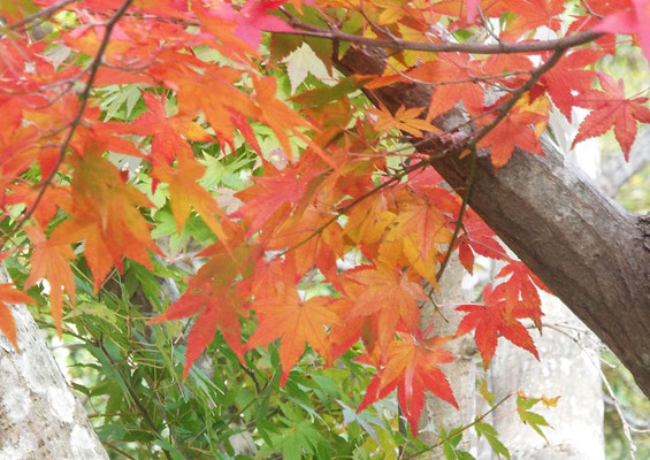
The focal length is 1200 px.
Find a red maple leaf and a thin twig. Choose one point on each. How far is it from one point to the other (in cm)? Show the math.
Red maple leaf: pixel (291, 321), depth: about 101.8 cm
Thin twig: pixel (441, 47), depth: about 87.2 cm
Offset in the image plane: about 23.9 cm
Depth offset = 101.8 - 87.2 = 14.6 cm
Distance = sqrt(offset in the image plane^2 + depth offset^2) = sqrt(23.9^2 + 14.6^2) = 28.0 cm
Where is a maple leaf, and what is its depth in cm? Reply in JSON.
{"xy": [105, 217], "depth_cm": 75.9}
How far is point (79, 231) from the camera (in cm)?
81.5
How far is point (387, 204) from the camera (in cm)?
103.0
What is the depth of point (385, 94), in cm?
103.1
